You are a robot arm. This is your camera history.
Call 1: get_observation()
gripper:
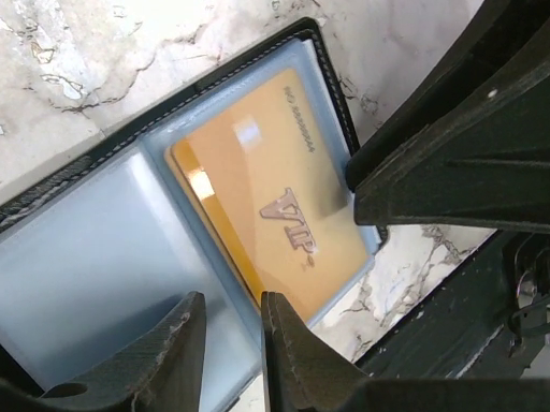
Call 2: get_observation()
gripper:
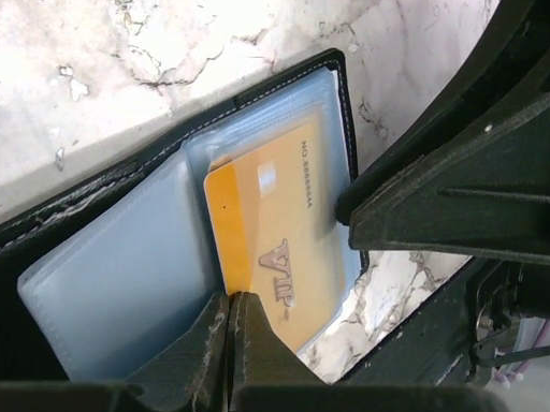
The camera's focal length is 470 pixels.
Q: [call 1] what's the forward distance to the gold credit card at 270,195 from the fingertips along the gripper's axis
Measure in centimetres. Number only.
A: 3.6
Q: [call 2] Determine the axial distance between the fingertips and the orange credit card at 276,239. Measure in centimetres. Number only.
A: 2.6
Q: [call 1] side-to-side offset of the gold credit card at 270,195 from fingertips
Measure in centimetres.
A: right: 1.2
